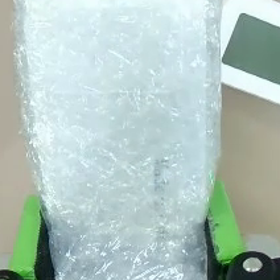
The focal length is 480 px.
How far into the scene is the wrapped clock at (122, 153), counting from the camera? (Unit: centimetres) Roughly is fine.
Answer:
13
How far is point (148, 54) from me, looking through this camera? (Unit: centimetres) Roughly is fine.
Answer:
11
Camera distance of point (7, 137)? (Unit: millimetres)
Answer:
382
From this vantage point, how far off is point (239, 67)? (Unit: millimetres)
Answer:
349
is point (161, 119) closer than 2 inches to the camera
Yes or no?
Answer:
No
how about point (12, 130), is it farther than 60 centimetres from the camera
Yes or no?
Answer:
No
